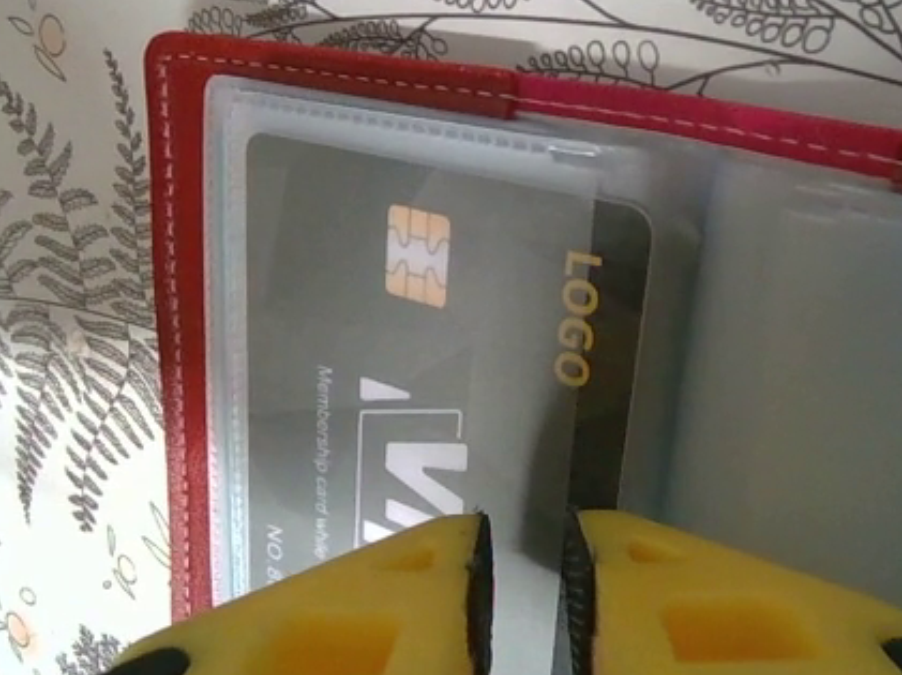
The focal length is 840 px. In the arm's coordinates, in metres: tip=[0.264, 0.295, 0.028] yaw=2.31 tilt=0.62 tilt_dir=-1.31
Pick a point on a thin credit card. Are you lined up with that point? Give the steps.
Thin credit card: pixel (444, 318)
Where the gripper would land if lowered straight down: (549, 532)
Error right in the image ≈ -0.012 m
Error up in the image ≈ 0.024 m
Image right, in the arm's axes = (cos(yaw), sin(yaw)) = (cos(2.31), sin(2.31)) = (-0.674, 0.739)
Image up, in the arm's axes = (-sin(yaw), cos(yaw)) = (-0.739, -0.674)
Move = error right * image right + error up * image up = -0.012 * (-0.674, 0.739) + 0.024 * (-0.739, -0.674) = (-0.010, -0.025) m
Goal = tip + move = (0.264, 0.295) + (-0.010, -0.025) = (0.254, 0.270) m
Length of the move = sqrt((-0.010)^2 + (-0.025)^2) = 0.027 m
Lined up (within 0.02 m)? 0.027 >= 0.02, so no
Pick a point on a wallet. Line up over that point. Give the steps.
Wallet: pixel (888, 361)
Where the gripper would land if lowered straight down: (549, 532)
Error right in the image ≈ 0.035 m
Error up in the image ≈ 0.025 m
Image right, in the arm's axes = (cos(yaw), sin(yaw)) = (cos(2.31), sin(2.31)) = (-0.674, 0.739)
Image up, in the arm's axes = (-sin(yaw), cos(yaw)) = (-0.739, -0.674)
Move = error right * image right + error up * image up = 0.035 * (-0.674, 0.739) + 0.025 * (-0.739, -0.674) = (-0.042, 0.009) m
Goal = tip + move = (0.264, 0.295) + (-0.042, 0.009) = (0.222, 0.304) m
Length of the move = sqrt((-0.042)^2 + 0.009^2) = 0.043 m
Lined up already (within 0.02 m)? 0.043 >= 0.02, so no
